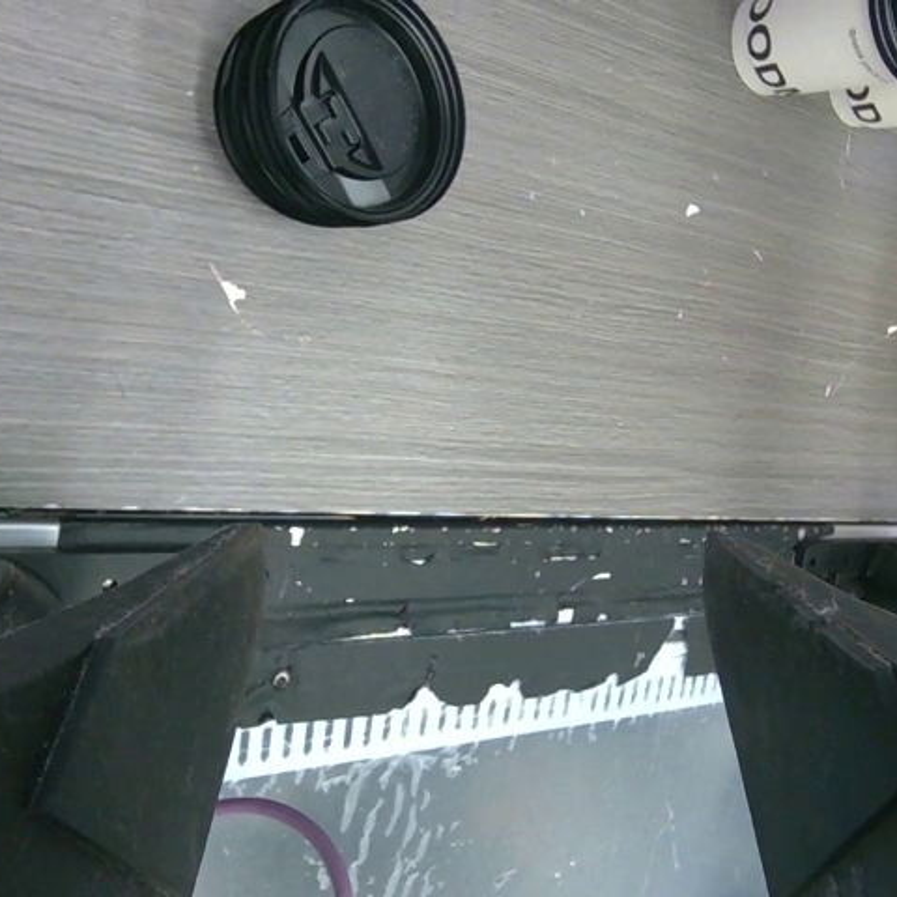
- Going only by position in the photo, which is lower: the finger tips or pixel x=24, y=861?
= Pixel x=24, y=861.
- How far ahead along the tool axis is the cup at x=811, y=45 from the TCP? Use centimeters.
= 37.0
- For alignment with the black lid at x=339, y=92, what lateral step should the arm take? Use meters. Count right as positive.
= -0.059
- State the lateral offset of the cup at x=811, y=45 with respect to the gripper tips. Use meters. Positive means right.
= +0.176
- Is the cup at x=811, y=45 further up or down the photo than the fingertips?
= Up.
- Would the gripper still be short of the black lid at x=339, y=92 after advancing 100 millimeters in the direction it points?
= Yes.
